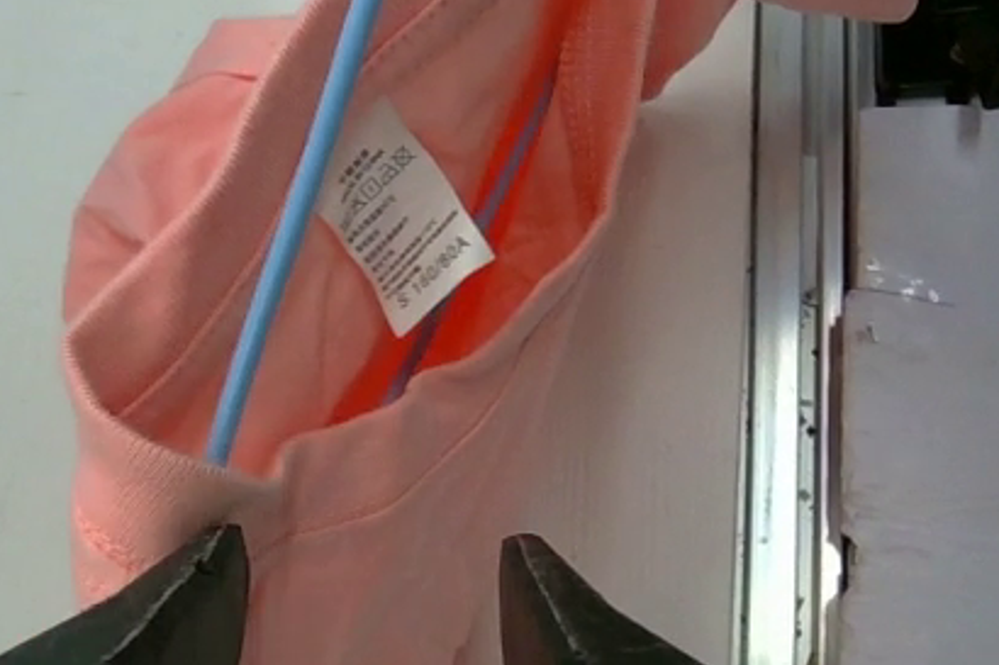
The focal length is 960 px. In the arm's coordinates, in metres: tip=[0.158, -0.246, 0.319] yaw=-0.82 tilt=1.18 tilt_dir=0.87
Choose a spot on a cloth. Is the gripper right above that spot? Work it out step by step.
Cloth: at (369, 485)
Where the gripper would land: (582, 663)
Error right in the picture ≈ -0.008 m
Error up in the picture ≈ 0.017 m
Picture right, in the arm's axes = (cos(yaw), sin(yaw)) = (cos(-0.82), sin(-0.82)) = (0.682, -0.731)
Picture up, in the arm's axes = (-sin(yaw), cos(yaw)) = (0.731, 0.682)
Move = error right * picture right + error up * picture up = -0.008 * (0.682, -0.731) + 0.017 * (0.731, 0.682) = (0.007, 0.017) m
New position = tip + move = (0.158, -0.246) + (0.007, 0.017) = (0.165, -0.229) m
Length of the move = sqrt(0.007^2 + 0.017^2) = 0.018 m
Lined up (within 0.02 m)? 0.018 < 0.02, so yes
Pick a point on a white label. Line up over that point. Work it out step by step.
White label: at (386, 200)
Where the gripper would land: (582, 663)
Error right in the picture ≈ -0.003 m
Error up in the picture ≈ 0.071 m
Picture right, in the arm's axes = (cos(yaw), sin(yaw)) = (cos(-0.82), sin(-0.82)) = (0.682, -0.731)
Picture up, in the arm's axes = (-sin(yaw), cos(yaw)) = (0.731, 0.682)
Move = error right * picture right + error up * picture up = -0.003 * (0.682, -0.731) + 0.071 * (0.731, 0.682) = (0.050, 0.051) m
New position = tip + move = (0.158, -0.246) + (0.050, 0.051) = (0.208, -0.195) m
Length of the move = sqrt(0.050^2 + 0.051^2) = 0.071 m
Already lined up (within 0.02 m)? 0.071 >= 0.02, so no
